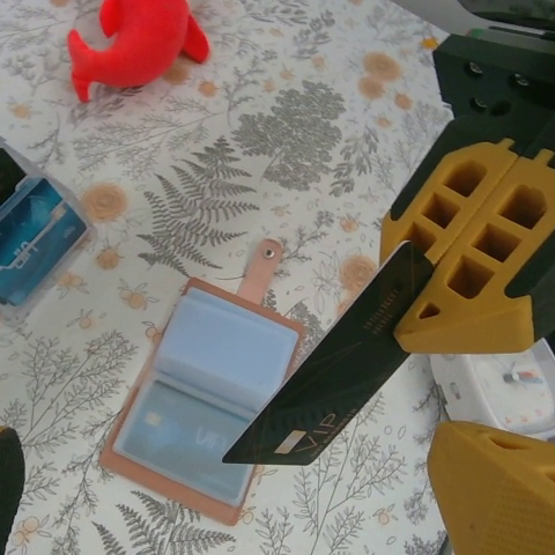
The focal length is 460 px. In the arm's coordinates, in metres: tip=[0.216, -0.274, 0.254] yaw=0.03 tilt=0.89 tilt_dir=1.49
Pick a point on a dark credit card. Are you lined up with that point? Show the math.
Dark credit card: at (341, 370)
Going straight down, the gripper lands at: (180, 478)
Error right in the image ≈ 0.043 m
Error up in the image ≈ 0.026 m
Image right, in the arm's axes = (cos(yaw), sin(yaw)) = (cos(0.03), sin(0.03)) = (1.000, 0.030)
Image up, in the arm's axes = (-sin(yaw), cos(yaw)) = (-0.030, 1.000)
Move = error right · image right + error up · image up = 0.043 · (1.000, 0.030) + 0.026 · (-0.030, 1.000) = (0.042, 0.027) m
Goal = tip + move = (0.216, -0.274) + (0.042, 0.027) = (0.258, -0.247) m
Distance to move = √(0.042² + 0.027²) = 0.050 m
Lined up (within 0.02 m)? 0.050 ≥ 0.02, so no
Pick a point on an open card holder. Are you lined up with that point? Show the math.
Open card holder: at (217, 345)
Going straight down, the gripper lands at: (180, 478)
Error right in the image ≈ 0.027 m
Error up in the image ≈ 0.094 m
Image right, in the arm's axes = (cos(yaw), sin(yaw)) = (cos(0.03), sin(0.03)) = (1.000, 0.030)
Image up, in the arm's axes = (-sin(yaw), cos(yaw)) = (-0.030, 1.000)
Move = error right · image right + error up · image up = 0.027 · (1.000, 0.030) + 0.094 · (-0.030, 1.000) = (0.024, 0.095) m
Goal = tip + move = (0.216, -0.274) + (0.024, 0.095) = (0.240, -0.179) m
Distance to move = √(0.024² + 0.095²) = 0.098 m
Lined up (within 0.02 m)? 0.098 ≥ 0.02, so no
